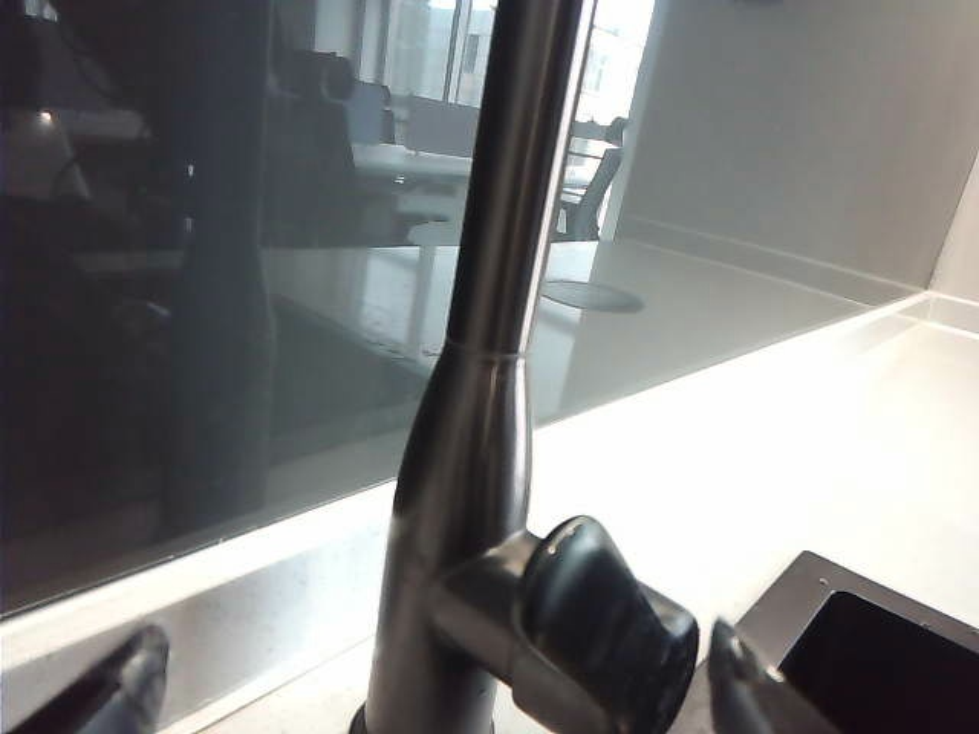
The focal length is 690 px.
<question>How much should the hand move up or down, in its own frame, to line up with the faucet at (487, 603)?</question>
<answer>down 6.6 centimetres</answer>
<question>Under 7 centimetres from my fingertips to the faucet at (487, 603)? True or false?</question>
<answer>false</answer>
